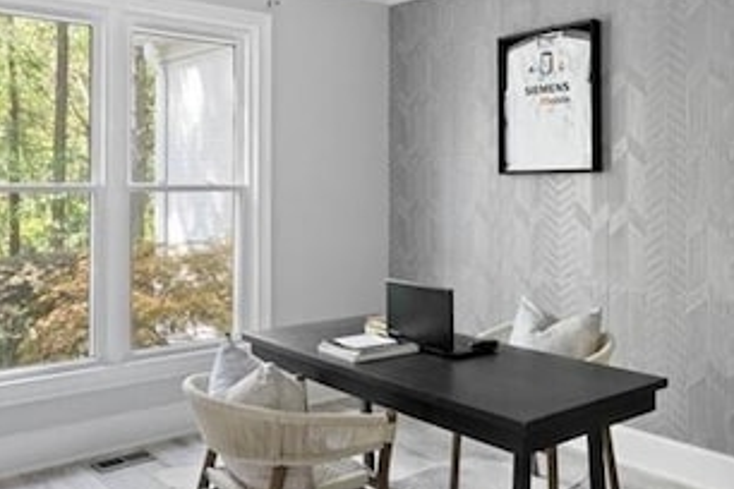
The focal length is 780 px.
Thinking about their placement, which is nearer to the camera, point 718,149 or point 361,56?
point 718,149

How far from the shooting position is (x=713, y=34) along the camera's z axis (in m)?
3.37

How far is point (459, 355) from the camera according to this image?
2.81m

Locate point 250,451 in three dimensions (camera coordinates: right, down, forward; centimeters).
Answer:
(-32, 57, 216)

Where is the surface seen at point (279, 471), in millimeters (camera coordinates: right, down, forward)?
(-240, 621, 2172)

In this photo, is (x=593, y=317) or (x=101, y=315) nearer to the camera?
(x=593, y=317)

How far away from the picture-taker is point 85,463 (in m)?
3.79

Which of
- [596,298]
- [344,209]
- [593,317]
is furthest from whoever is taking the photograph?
[344,209]

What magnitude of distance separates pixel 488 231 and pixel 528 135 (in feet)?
2.04

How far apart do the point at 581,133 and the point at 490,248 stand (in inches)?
35.2

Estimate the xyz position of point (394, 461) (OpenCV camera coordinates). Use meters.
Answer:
(0.14, 1.05, 3.82)

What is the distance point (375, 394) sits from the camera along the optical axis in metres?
2.57

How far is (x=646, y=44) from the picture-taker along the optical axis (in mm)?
3624

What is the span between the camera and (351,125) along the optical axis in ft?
15.9

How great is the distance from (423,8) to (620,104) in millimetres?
1553

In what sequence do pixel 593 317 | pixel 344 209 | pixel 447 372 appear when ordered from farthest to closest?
1. pixel 344 209
2. pixel 593 317
3. pixel 447 372

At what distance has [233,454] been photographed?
2.19 m

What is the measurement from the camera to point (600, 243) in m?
3.87

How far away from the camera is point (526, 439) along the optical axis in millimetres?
2077

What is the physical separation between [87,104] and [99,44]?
0.30 metres

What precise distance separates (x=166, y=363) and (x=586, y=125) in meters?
2.50

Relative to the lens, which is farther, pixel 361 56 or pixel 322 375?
pixel 361 56

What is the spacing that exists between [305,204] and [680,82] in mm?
2211
